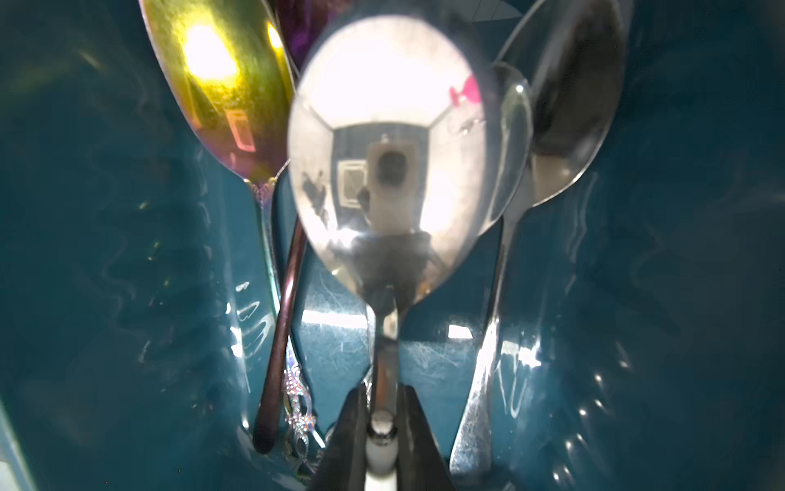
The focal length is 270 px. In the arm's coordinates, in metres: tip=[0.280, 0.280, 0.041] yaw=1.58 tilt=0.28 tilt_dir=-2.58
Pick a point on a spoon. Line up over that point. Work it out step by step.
Spoon: pixel (565, 43)
Going straight down, the gripper lands at: (382, 402)
Offset right in the image ≈ 0.046 m
Offset up in the image ≈ 0.102 m
Image right, in the arm's axes = (cos(yaw), sin(yaw)) = (cos(1.58), sin(1.58)) = (-0.009, 1.000)
Image up, in the arm's axes = (-sin(yaw), cos(yaw)) = (-1.000, -0.009)
Move = offset right · image right + offset up · image up = 0.046 · (-0.009, 1.000) + 0.102 · (-1.000, -0.009) = (-0.102, 0.045) m
Target = tip + move = (0.280, 0.280) + (-0.102, 0.045) = (0.178, 0.325) m
Distance to move = √((-0.102)² + 0.045²) = 0.111 m
Already lined up (within 0.02 m)? 0.111 ≥ 0.02, so no
